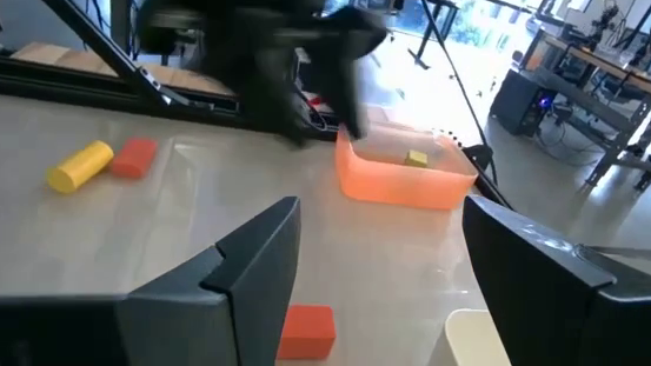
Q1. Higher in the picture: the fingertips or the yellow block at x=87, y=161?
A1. In the picture, the yellow block at x=87, y=161 appears higher than the fingertips.

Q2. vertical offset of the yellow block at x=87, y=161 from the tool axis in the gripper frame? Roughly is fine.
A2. Move the gripper 4 inches down.

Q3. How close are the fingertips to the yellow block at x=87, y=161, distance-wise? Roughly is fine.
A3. About 16 inches from the yellow block at x=87, y=161.

